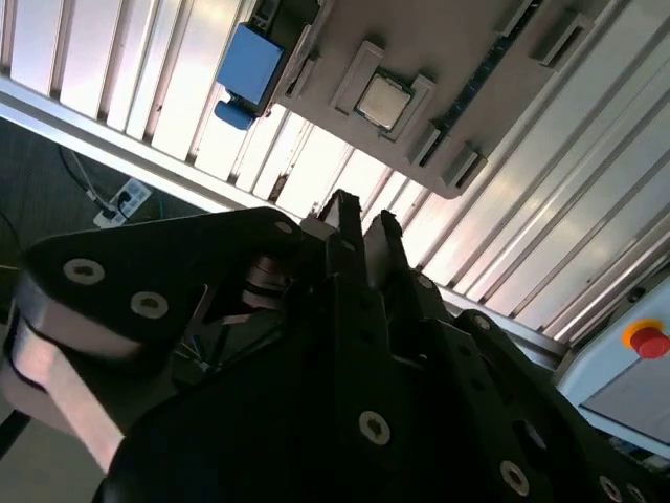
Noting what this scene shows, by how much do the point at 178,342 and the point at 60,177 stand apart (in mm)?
1501

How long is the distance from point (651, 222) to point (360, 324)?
41.1 cm

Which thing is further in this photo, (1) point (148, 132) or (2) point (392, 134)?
(1) point (148, 132)

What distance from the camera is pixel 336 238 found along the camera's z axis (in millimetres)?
124

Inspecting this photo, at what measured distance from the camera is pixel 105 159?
0.371 metres

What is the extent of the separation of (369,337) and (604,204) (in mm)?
376

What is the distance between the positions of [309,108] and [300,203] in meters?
0.090

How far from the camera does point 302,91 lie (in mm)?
325

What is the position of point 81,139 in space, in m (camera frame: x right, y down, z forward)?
(-0.222, -0.095, 0.361)

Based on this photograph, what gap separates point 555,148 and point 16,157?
1.500 m

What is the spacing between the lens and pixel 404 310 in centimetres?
11.9

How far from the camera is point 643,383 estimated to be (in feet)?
1.415

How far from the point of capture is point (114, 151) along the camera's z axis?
14.53 inches

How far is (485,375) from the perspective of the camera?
0.092m

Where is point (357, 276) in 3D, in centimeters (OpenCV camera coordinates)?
(0.6, 0.7, 11.2)

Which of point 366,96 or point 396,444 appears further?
point 366,96

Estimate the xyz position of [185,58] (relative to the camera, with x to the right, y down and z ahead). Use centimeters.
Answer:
(-11.7, -15.1, 32.6)

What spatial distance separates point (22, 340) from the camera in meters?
0.073

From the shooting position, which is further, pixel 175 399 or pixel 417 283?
pixel 417 283

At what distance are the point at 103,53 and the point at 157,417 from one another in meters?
0.359

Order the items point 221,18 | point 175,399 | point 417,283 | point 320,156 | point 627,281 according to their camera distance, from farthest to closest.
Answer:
point 627,281, point 320,156, point 221,18, point 417,283, point 175,399

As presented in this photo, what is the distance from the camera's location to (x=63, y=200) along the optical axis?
4.388 ft

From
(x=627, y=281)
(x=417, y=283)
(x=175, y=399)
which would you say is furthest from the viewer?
(x=627, y=281)
